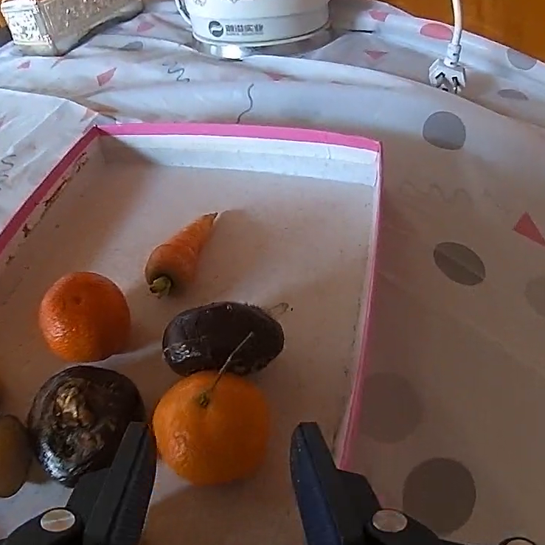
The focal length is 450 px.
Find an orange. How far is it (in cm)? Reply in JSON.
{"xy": [82, 309], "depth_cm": 17.7}
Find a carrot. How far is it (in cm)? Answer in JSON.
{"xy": [172, 266], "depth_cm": 20.5}
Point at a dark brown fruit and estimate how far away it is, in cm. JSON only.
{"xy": [82, 412], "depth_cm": 15.6}
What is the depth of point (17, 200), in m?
0.297
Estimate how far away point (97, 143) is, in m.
0.282
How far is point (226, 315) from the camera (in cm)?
16.2
